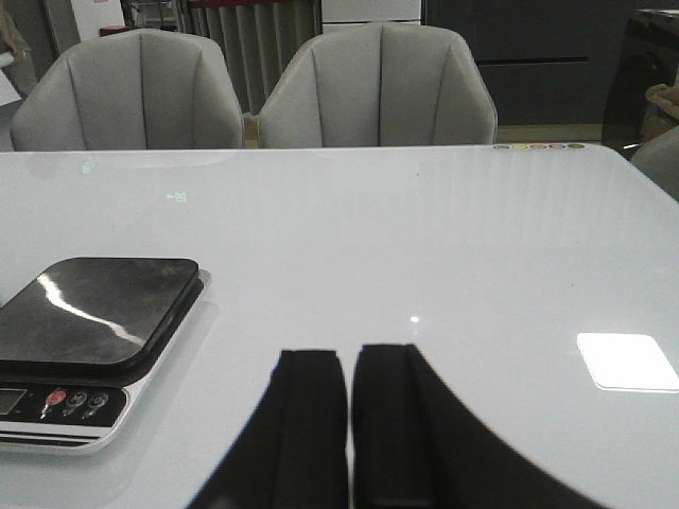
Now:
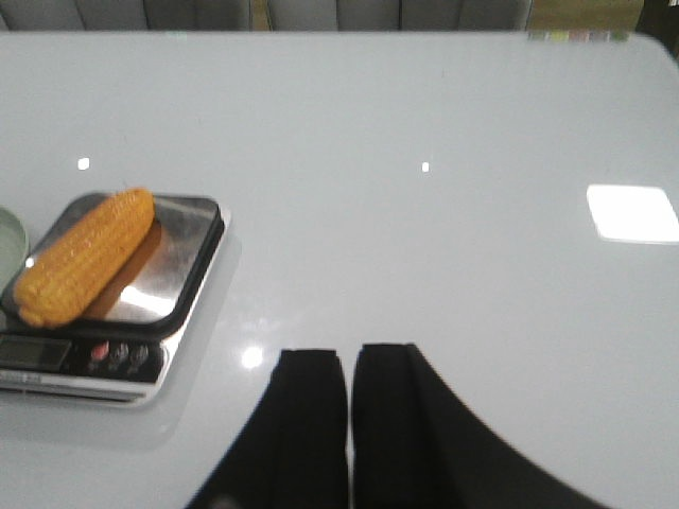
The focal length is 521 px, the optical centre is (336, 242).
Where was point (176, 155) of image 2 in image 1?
[160, 237]
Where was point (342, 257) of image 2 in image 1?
[322, 315]
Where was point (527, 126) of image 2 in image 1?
[500, 209]
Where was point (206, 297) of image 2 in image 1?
[177, 354]
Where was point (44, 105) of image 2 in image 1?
[35, 203]
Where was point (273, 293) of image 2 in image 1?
[249, 348]
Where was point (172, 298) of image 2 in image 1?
[140, 341]
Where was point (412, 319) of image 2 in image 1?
hidden
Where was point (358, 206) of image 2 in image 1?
[338, 273]
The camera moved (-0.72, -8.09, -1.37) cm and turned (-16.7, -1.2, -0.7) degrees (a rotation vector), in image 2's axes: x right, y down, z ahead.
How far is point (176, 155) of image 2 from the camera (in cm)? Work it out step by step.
Same point in image 1: (160, 237)
Lens distortion: small
With the camera's turn undone = (160, 237) rotated by (16.7, 1.2, 0.7) degrees = (165, 79)
Shift in y = 79 − 155 = -76 px
Pixels from centre = 79 − 242 = -163 px
Depth = (focal length × move down − pixels from centre × move ahead) ÷ shift = (521 × (-8.09) − (-163) × (-1.37)) ÷ (-76) = (-4214.89 − 223.31) ÷ (-76) = -4438.2 ÷ (-76) = 58.4 cm
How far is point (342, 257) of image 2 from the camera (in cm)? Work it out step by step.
Same point in image 1: (322, 315)
Lens distortion: small
With the camera's turn undone = (322, 315) rotated by (16.7, 1.2, 0.7) degrees = (333, 162)
Shift in y = 162 − 257 = -95 px
Pixels from centre = 162 − 242 = -80 px
Depth = (focal length × move down − pixels from centre × move ahead) ÷ shift = (521 × (-8.09) − (-80) × (-1.37)) ÷ (-95) = (-4214.89 − 109.6) ÷ (-95) = -4324.49 ÷ (-95) = 45.5 cm
